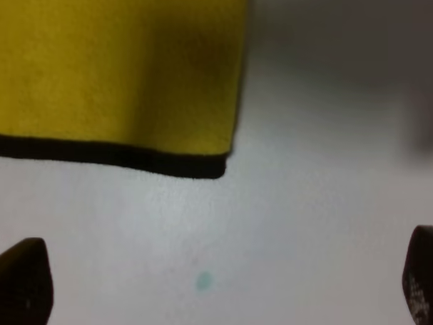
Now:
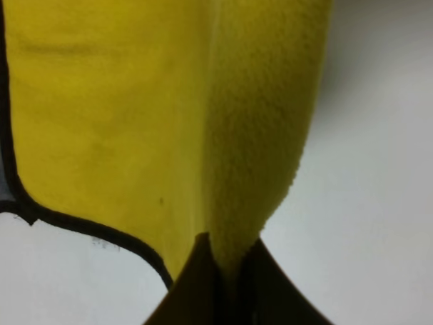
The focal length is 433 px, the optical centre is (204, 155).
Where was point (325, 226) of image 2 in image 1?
[380, 204]
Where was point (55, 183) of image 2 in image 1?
out of view
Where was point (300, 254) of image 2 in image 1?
[330, 240]
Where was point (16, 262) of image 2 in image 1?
out of view
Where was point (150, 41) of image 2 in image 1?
out of view
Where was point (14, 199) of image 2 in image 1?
out of view
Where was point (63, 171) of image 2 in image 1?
out of view
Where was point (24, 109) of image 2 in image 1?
out of view
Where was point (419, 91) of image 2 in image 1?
out of view
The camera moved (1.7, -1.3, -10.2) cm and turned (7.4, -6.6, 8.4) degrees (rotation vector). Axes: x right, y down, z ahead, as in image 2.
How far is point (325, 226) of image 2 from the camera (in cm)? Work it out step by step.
Same point in image 1: (380, 204)
Lens distortion: small
Without the rotation = (380, 204) rotated by (-7.4, 6.6, -8.4) degrees = (456, 234)
Shift in x = 456 − 325 = 131 px
Pixels from centre = 456 − 204 = 252 px
Depth = (focal length × move right − pixels from centre × move ahead) / shift = (433 × 1.7 − 252 × (-10.2)) / 131 = (736.1 − (-2570.4)) / 131 = 3306.5 / 131 = 25.2 cm
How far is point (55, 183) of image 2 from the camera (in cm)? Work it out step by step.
Same point in image 1: out of view, so can't triangulate
Estimated depth ≈ 27.8 cm
